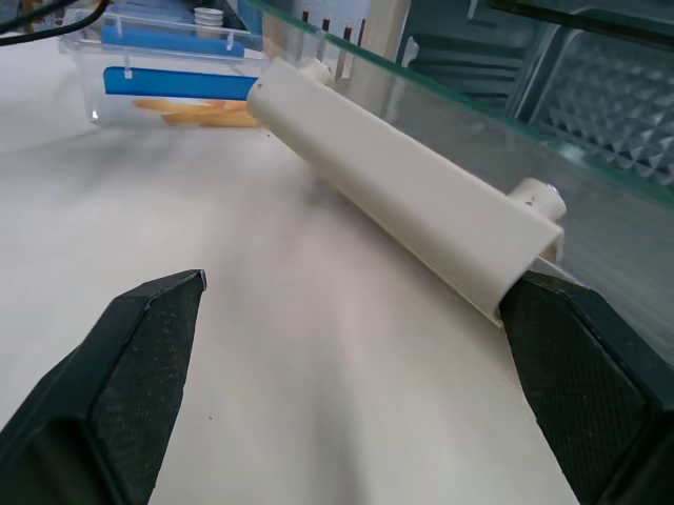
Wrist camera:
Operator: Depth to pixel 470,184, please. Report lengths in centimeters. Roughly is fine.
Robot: 11 centimeters
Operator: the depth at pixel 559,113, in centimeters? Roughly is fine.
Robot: 41 centimeters
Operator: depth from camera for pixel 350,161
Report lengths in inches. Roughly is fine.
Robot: 5 inches
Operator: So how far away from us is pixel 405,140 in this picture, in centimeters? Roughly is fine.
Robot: 12 centimeters
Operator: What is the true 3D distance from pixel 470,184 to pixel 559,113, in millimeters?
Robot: 380 millimeters
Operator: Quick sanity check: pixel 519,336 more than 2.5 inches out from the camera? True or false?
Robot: true
